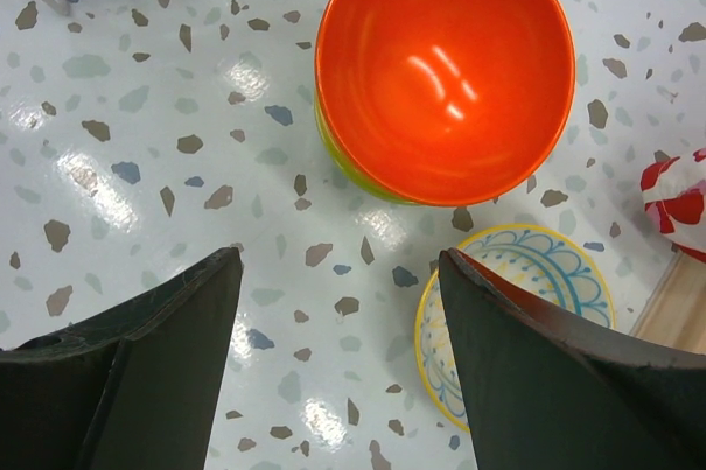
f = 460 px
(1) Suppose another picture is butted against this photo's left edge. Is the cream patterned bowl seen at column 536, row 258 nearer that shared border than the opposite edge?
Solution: No.
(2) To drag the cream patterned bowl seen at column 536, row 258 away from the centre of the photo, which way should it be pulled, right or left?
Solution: Right.
